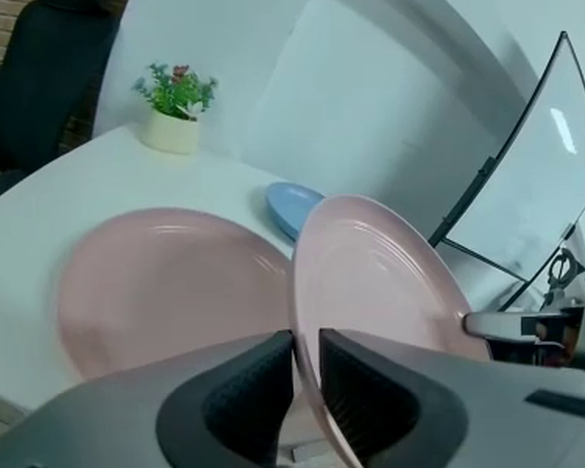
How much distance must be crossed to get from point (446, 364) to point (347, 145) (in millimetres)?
855

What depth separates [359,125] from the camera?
2.565ft

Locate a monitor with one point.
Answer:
(546, 163)

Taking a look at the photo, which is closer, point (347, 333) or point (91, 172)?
point (347, 333)

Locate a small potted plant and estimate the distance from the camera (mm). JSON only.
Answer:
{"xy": [173, 108], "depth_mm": 417}

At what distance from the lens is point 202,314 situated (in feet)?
0.74

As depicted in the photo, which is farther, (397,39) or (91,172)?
(397,39)

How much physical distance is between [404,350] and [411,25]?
0.98 meters

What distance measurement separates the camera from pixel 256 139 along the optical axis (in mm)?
766

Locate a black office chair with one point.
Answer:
[49,52]

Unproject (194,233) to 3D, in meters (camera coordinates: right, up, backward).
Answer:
(-0.123, 0.000, -0.283)

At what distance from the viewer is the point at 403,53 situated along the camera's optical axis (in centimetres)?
63.9

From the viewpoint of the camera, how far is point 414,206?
40.52 inches

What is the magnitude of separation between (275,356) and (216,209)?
330 millimetres

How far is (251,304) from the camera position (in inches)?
10.26

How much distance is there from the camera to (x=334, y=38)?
59.9cm

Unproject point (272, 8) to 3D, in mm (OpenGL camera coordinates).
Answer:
(-53, 521, -410)

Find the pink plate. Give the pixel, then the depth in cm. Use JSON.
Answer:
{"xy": [381, 287], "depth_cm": 19.8}

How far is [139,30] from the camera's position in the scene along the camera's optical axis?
393 millimetres

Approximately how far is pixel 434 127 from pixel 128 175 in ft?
3.38

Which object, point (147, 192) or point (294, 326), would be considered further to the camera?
point (147, 192)
